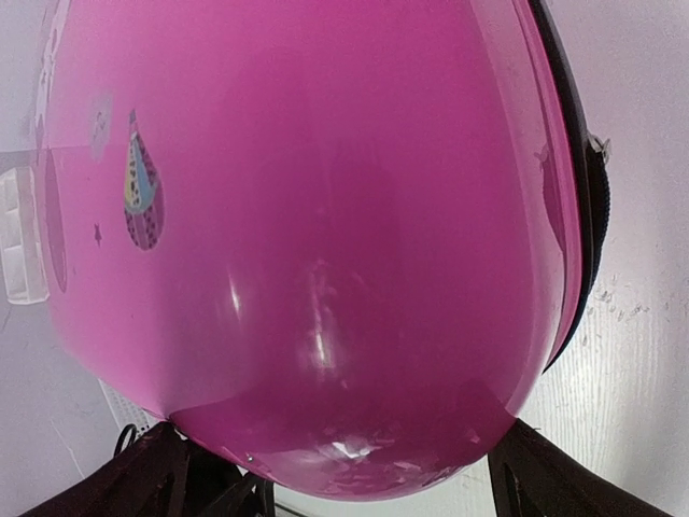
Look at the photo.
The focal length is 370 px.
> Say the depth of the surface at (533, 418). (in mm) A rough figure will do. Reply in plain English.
238 millimetres, roughly.
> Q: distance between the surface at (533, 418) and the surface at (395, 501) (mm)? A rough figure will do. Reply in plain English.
Close to 190 millimetres.
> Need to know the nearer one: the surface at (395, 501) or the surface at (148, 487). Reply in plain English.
The nearer one is the surface at (148, 487).
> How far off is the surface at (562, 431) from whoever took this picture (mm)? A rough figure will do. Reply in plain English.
Its depth is about 223 millimetres.
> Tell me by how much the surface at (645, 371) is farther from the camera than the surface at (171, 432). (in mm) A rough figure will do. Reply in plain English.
About 93 millimetres.
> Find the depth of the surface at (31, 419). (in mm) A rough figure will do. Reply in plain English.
Close to 591 millimetres.
